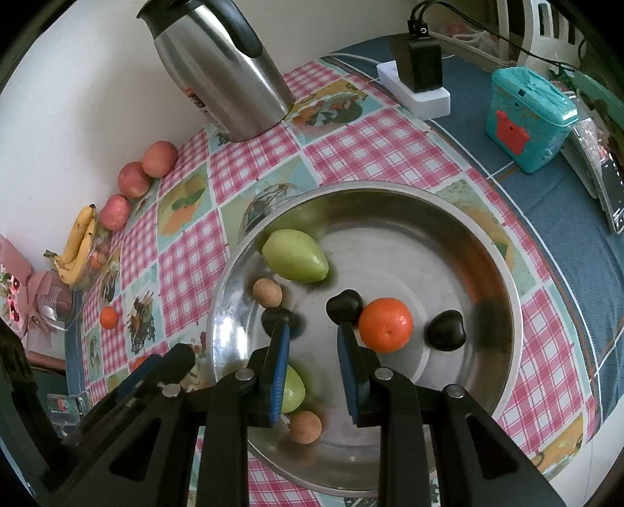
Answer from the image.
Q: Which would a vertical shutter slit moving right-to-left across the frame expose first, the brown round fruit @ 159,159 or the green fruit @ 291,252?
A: The green fruit.
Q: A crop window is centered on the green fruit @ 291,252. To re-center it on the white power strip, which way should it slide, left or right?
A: Right.
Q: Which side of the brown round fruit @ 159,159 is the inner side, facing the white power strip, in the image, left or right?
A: Right.
